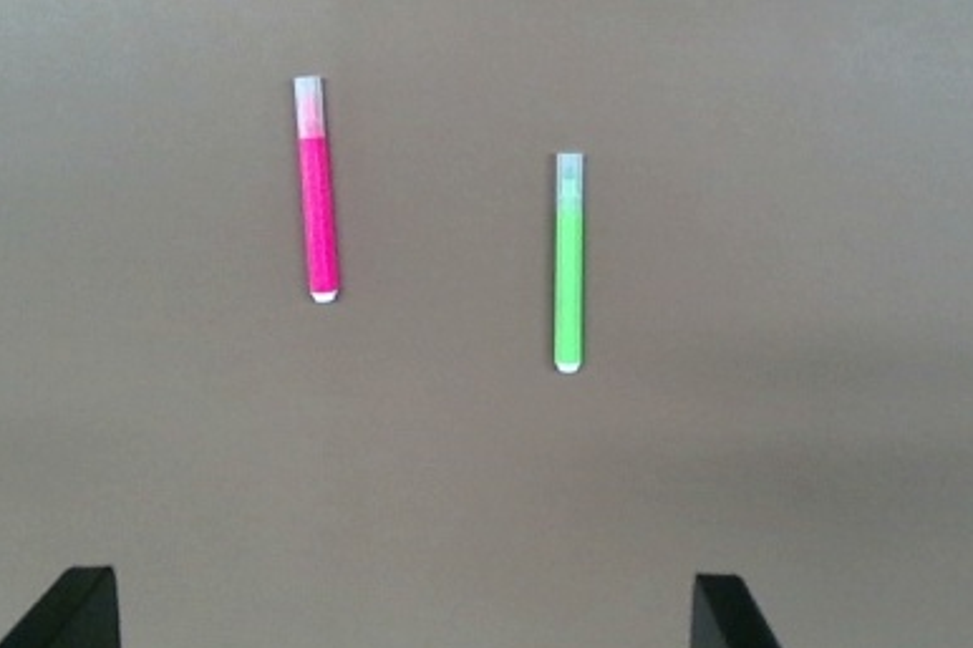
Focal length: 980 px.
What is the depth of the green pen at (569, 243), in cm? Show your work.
Real size ≈ 13.1 cm
Opposite edges: (569, 155), (569, 371)
Size in pixels = 371 - 155 = 216 px
Depth = focal length * real size / size in pixels = 980 * 13.1 / 216 = 59.4 cm
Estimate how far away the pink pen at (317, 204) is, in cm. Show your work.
Real size ≈ 13.4 cm
Opposite edges: (307, 76), (326, 302)
Size in pixels = sqrt((326 - 307)^2 + (302 - 76)^2) = 227 px
Depth = focal length * real size / size in pixels = 980 * 13.4 / 227 = 57.9 cm
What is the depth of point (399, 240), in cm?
58.7
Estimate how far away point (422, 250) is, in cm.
58.8
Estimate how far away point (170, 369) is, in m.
0.595
